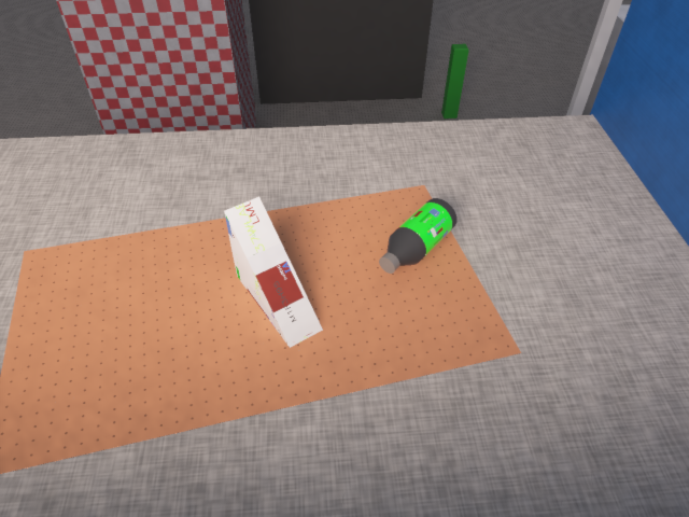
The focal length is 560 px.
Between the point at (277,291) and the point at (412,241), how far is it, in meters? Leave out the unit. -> 0.221
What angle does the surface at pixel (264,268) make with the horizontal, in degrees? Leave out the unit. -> 40
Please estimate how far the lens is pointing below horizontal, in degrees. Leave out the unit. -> 46
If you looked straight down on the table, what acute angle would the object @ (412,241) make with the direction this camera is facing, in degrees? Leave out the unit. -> 39
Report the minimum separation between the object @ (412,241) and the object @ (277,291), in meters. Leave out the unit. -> 0.131
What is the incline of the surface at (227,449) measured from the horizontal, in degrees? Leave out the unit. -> 0
